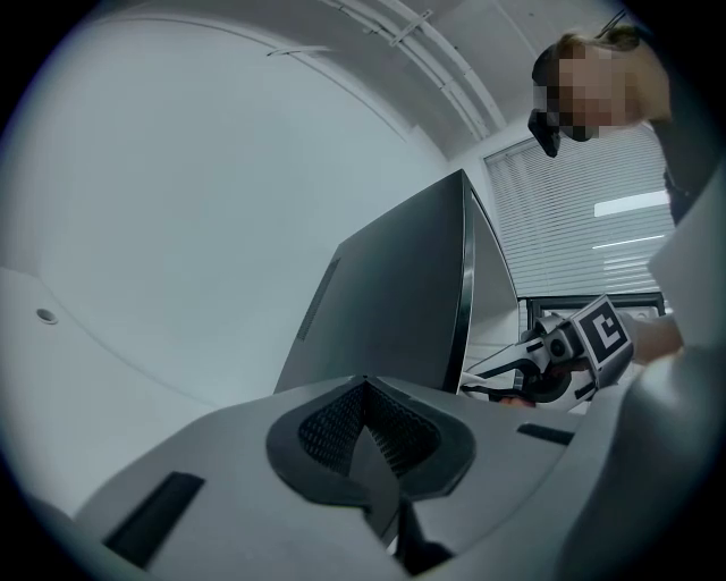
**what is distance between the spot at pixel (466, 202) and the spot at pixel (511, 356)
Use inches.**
about 15.6 in

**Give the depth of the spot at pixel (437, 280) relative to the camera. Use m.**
about 0.143 m

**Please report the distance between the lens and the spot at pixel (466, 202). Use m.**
about 0.164 m

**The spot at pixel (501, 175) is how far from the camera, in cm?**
about 71.4 cm

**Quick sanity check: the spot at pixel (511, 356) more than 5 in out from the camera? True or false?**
true

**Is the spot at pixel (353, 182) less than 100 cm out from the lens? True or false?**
true

